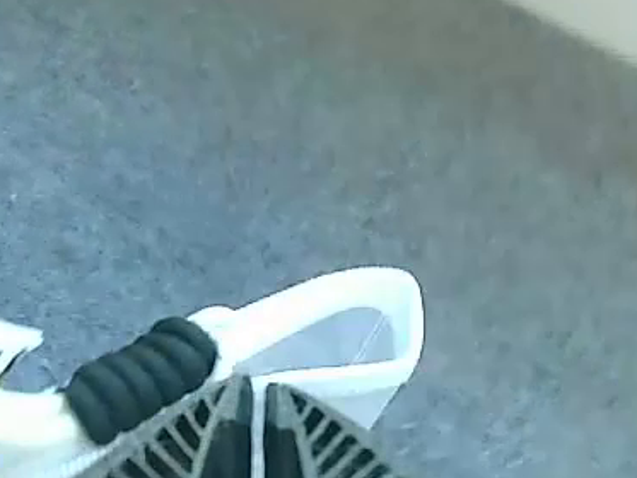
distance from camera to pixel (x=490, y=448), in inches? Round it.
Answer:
15 in
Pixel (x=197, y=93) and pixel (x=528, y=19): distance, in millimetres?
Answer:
232 mm
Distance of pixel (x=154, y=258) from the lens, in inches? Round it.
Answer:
17 in
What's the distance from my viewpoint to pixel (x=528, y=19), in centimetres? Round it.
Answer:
53 cm
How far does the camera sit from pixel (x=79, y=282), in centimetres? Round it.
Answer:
43 cm
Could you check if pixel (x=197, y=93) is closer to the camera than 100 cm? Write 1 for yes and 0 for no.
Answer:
1
